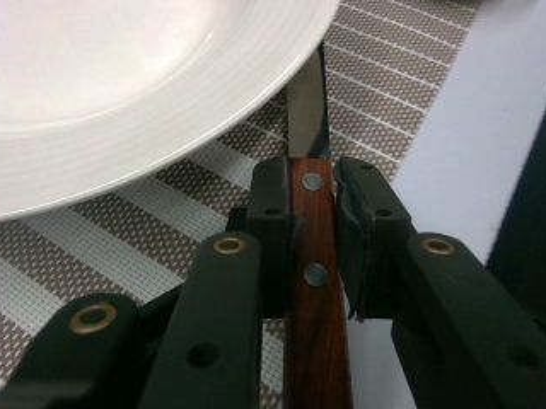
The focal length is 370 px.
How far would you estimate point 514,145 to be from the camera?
125 millimetres

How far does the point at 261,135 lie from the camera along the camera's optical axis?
0.429 feet

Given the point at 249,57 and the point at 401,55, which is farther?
the point at 401,55

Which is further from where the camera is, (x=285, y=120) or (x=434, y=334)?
(x=285, y=120)

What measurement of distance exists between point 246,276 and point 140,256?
0.195 feet

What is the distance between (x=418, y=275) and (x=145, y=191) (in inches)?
3.57

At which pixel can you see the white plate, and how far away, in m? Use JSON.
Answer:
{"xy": [98, 103], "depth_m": 0.131}

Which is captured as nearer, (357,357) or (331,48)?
(357,357)

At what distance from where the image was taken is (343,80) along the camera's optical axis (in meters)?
0.14

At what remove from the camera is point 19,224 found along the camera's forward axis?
0.12m

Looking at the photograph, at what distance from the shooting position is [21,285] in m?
0.11

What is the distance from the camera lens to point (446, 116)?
13.2 centimetres

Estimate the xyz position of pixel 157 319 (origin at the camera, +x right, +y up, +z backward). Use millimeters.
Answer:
(-21, -22, -70)

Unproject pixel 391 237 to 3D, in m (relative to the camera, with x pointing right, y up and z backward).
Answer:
(0.025, -0.007, -0.077)

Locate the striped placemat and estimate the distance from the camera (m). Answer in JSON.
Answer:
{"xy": [98, 247], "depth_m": 0.116}

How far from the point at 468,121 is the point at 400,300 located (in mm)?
86

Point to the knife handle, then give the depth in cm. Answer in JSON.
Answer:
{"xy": [314, 256], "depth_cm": 8.9}

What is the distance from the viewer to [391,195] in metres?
0.09

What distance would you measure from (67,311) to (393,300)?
0.06m

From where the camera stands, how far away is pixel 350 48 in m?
0.15
